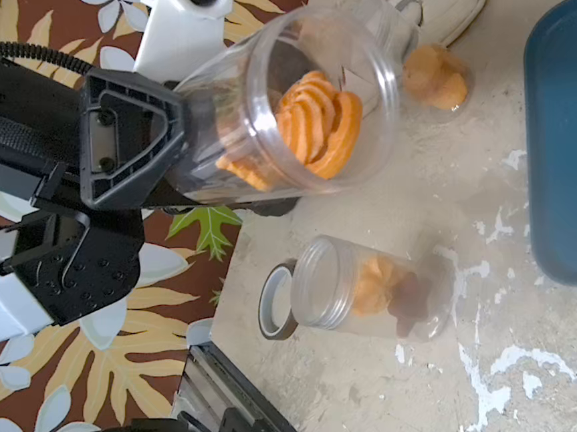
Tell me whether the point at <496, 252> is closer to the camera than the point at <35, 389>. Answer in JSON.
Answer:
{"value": true}
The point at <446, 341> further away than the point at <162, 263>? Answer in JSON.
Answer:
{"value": false}
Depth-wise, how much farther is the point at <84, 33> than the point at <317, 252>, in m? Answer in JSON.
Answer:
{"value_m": 0.393}
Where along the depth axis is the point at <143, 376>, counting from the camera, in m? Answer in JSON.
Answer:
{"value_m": 0.836}
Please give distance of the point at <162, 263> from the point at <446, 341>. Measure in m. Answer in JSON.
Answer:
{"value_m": 0.562}
